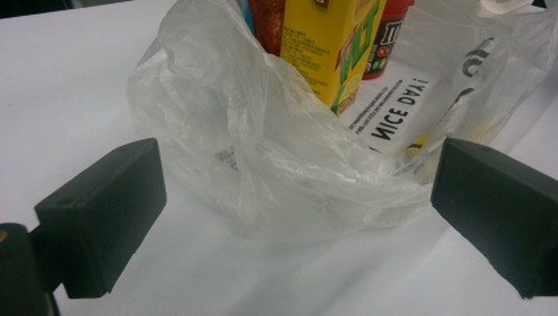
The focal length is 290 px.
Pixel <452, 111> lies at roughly 17.4 cm from the camera.
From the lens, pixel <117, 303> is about 12.4 cm away.
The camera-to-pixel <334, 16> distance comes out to 15.8 cm.
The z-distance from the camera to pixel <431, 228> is 16.5 cm.
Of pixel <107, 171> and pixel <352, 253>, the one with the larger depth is pixel <352, 253>.
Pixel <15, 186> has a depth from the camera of 16.2 cm.
